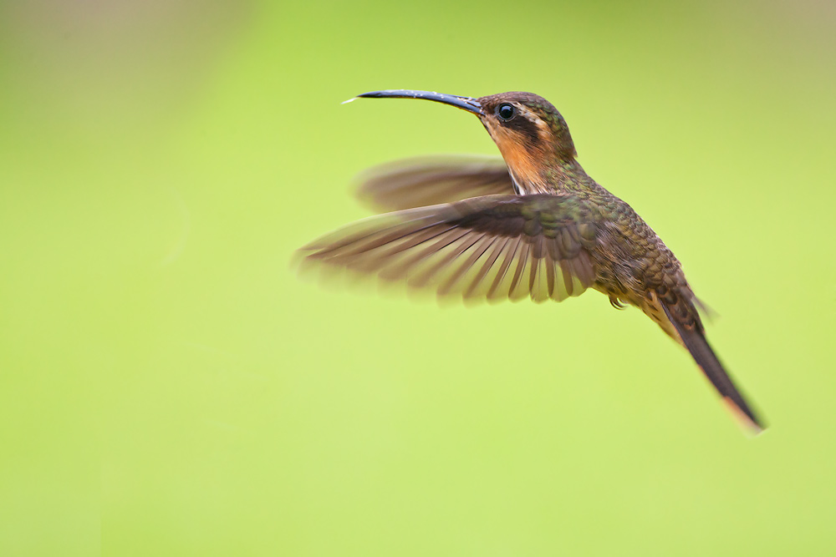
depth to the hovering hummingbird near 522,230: 0.253 metres
